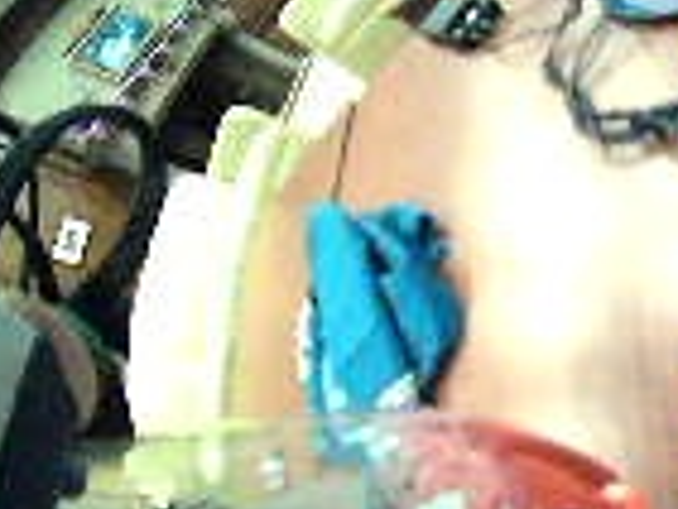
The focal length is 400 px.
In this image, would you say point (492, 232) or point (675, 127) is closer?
point (675, 127)

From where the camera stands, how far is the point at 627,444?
14.4 cm

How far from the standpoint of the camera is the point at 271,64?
132.79 inches

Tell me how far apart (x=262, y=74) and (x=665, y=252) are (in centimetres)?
375.7

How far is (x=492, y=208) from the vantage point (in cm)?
28.2

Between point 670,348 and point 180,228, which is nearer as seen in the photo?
point 670,348

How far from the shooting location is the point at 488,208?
28.7cm

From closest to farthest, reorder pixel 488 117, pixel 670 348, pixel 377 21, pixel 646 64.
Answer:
1. pixel 670 348
2. pixel 646 64
3. pixel 488 117
4. pixel 377 21

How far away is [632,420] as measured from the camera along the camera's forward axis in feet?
0.478

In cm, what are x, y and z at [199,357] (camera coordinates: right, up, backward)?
(-57.6, -38.7, -150.9)

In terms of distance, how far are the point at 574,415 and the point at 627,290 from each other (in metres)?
0.077

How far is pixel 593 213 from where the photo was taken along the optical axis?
0.202 m

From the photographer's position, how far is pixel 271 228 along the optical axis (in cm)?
83.4

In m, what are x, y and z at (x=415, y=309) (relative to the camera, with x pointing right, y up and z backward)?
(0.055, -0.040, -0.282)

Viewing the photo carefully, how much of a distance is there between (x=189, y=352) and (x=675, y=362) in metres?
1.608

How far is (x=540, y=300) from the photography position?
0.721ft

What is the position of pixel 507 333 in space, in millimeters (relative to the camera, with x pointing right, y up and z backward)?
(107, -53, -236)

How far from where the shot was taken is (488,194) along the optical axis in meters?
0.292

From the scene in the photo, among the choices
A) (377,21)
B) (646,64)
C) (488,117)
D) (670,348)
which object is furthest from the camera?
(377,21)

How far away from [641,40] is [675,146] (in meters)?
0.107

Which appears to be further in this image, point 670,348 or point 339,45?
point 339,45

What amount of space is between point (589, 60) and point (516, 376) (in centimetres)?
25.1

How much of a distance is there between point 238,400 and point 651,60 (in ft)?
2.707
